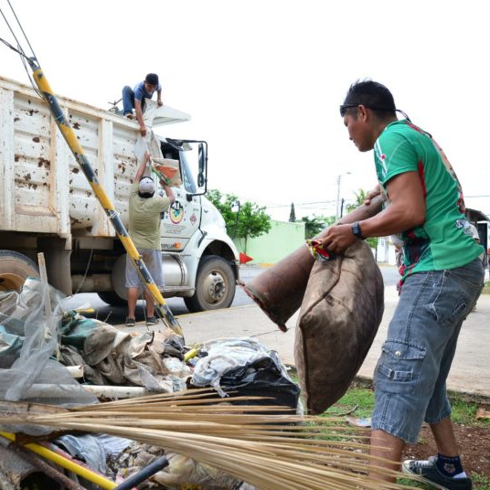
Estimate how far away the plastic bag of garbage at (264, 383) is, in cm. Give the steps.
Endpoints: (219, 382), (299, 389)
Real size ≈ 38.2 cm
Apparent size = √((299 - 219)² + (389 - 382)²) = 80 px
Focal length ≈ 520 px
Depth = focal length × real size / apparent size = 520 × 38.2 / 80 = 248.3 cm
